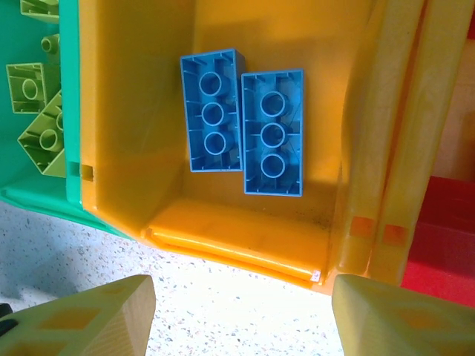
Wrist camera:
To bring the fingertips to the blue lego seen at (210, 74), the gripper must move 1.7 centimetres to the left, 5.5 centimetres up and 9.7 centimetres forward.
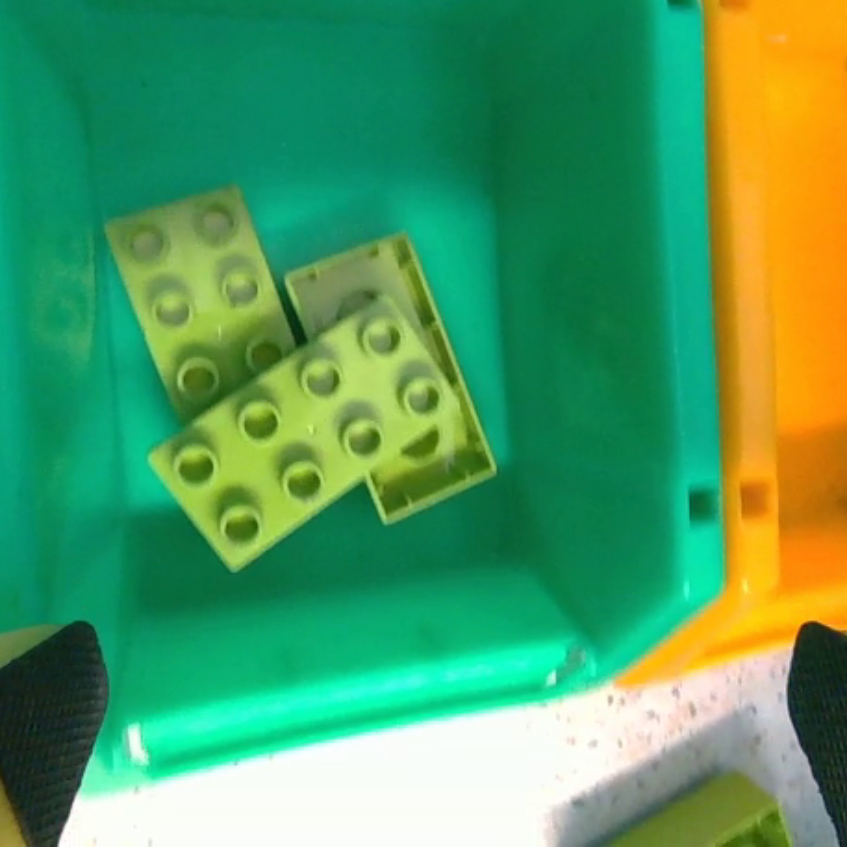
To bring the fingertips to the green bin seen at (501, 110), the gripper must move 1.3 centimetres to the right, 5.6 centimetres up and 12.9 centimetres forward.
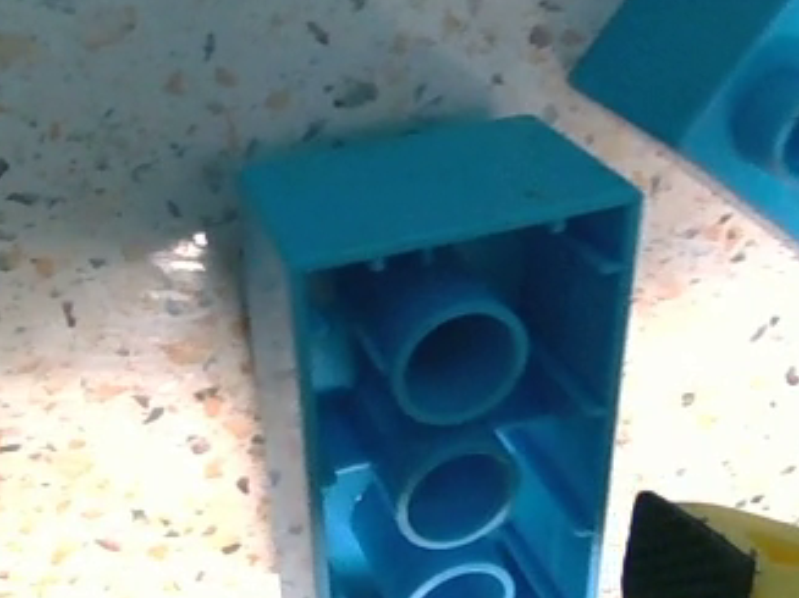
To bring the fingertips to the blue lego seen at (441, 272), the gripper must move 1.3 centimetres to the right, 2.7 centimetres up and 0.8 centimetres forward.
